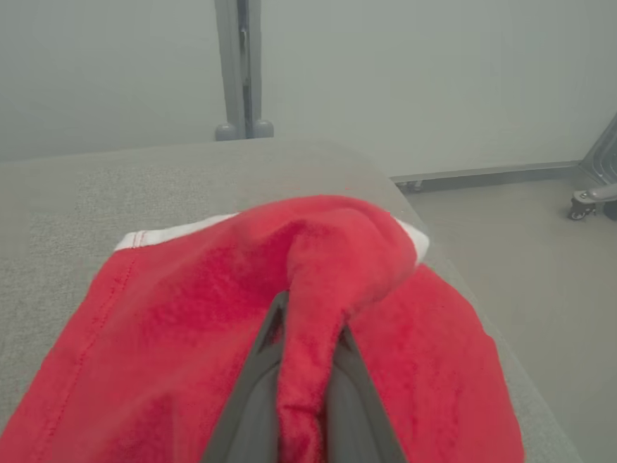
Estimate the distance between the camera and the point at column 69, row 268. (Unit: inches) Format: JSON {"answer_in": 9.5}
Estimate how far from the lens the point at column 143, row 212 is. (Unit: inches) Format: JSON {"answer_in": 11.5}
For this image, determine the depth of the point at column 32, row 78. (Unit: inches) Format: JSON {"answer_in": 21.0}
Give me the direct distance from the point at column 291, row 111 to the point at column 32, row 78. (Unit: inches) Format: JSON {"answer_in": 16.3}
